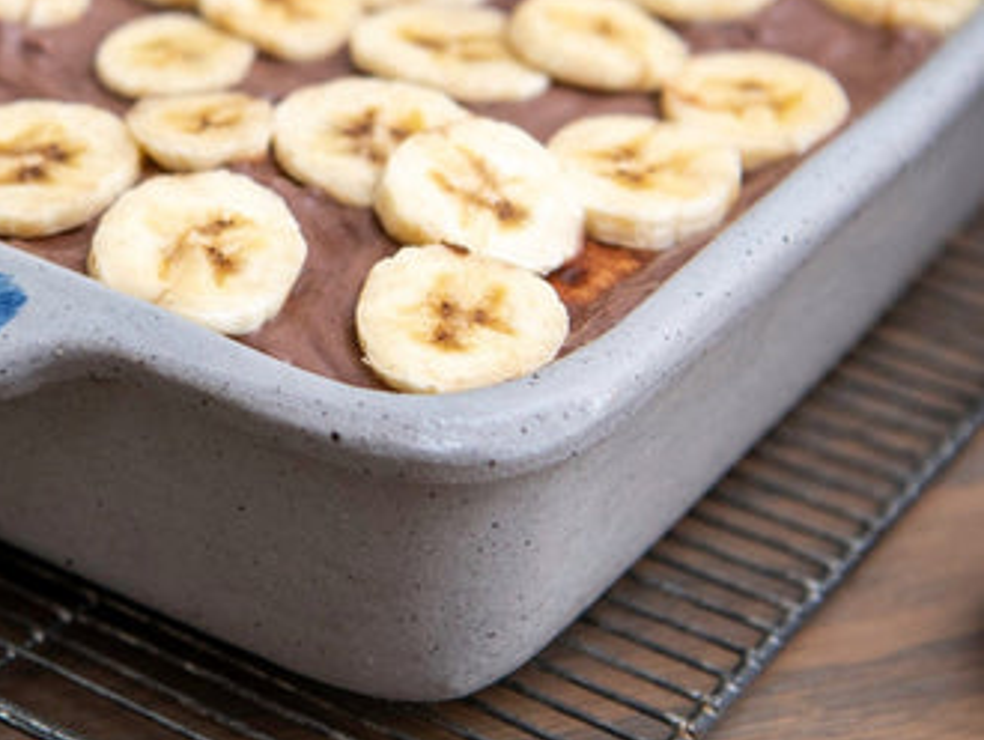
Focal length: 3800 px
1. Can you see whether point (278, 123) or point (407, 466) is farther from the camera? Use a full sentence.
Seen from the camera, of point (278, 123) and point (407, 466) the further one is point (278, 123).
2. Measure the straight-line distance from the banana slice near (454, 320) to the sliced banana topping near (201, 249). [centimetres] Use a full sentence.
The real-world distance between the banana slice near (454, 320) and the sliced banana topping near (201, 249) is approximately 4.1 cm.
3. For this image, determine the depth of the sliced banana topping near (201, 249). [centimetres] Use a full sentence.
The camera is separated from the sliced banana topping near (201, 249) by 58.0 cm.
